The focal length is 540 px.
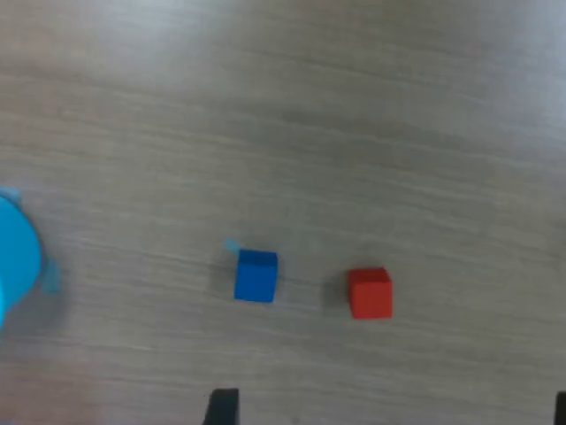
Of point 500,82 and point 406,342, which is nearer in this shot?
point 500,82

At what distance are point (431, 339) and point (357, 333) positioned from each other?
0.052 metres

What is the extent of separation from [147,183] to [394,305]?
18.8cm

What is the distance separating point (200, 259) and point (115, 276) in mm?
59

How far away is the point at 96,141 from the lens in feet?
1.129

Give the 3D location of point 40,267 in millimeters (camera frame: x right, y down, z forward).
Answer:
(-160, 35, 360)

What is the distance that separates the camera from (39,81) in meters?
0.334

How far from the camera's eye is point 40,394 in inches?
15.34

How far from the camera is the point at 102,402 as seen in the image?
0.392 meters

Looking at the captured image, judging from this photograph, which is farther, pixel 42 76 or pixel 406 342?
pixel 406 342

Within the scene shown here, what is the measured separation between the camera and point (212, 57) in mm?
333

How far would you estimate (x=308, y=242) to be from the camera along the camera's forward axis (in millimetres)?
364

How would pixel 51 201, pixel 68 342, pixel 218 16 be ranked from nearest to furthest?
pixel 218 16 < pixel 51 201 < pixel 68 342

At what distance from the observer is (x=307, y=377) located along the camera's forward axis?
0.391m

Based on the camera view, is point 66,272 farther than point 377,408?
No

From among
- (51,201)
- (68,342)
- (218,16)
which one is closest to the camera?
(218,16)

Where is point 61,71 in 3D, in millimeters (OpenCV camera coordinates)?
(-134, -87, 333)

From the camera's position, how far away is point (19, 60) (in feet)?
1.086

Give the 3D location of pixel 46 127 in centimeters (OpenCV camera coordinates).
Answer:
(-14.7, -5.4, 34.1)

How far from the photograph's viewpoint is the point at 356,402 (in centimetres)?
39.7

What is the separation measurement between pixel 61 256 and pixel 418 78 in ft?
0.850

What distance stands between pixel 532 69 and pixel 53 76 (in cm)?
29.5

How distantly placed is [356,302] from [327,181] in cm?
8.0
